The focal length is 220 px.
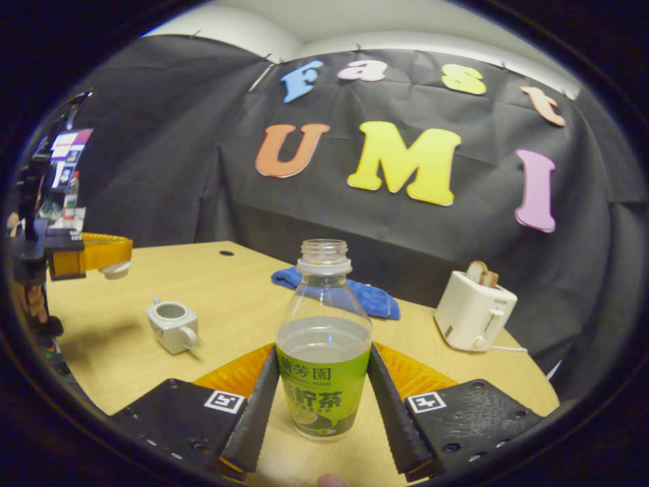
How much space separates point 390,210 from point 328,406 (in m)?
0.637

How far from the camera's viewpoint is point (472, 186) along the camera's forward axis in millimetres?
539

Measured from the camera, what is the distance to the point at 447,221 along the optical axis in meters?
0.575

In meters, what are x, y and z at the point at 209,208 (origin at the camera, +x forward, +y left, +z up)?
(1.020, 0.610, 0.212)

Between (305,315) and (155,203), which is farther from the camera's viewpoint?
(155,203)

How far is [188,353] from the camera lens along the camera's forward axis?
222 millimetres

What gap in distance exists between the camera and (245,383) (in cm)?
8.1

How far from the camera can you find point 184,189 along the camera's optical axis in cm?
89.0

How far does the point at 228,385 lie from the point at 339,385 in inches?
2.44

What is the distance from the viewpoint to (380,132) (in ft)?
2.234

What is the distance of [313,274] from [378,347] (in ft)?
0.230

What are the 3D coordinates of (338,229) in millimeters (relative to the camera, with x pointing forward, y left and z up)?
(721, -46, 53)

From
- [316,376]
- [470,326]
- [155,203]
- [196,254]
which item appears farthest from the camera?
[155,203]

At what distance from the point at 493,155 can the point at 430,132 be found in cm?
24.4

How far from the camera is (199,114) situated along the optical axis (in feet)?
2.509

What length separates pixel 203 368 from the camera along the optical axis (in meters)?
0.206

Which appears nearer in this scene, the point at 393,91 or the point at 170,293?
the point at 170,293

